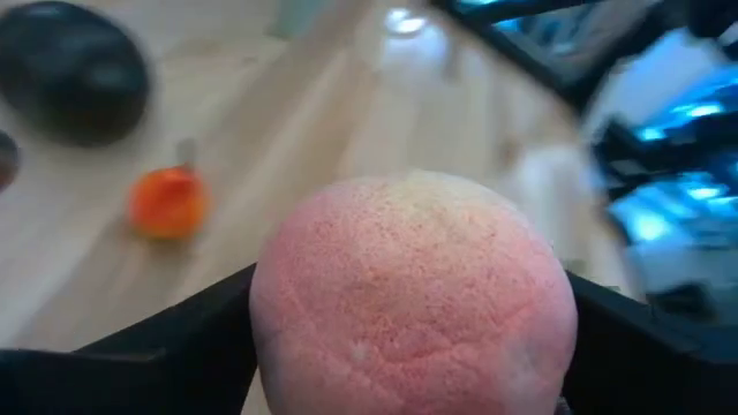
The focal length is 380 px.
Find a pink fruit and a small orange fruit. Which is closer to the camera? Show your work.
Pink fruit: at (413, 311), depth ≈ 6.5 cm
Small orange fruit: at (167, 203), depth ≈ 15.3 cm
Depths: 6.5 < 15.3
Closer: pink fruit
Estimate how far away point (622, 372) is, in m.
0.070
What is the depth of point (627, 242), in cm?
42.8
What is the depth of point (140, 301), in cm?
15.0
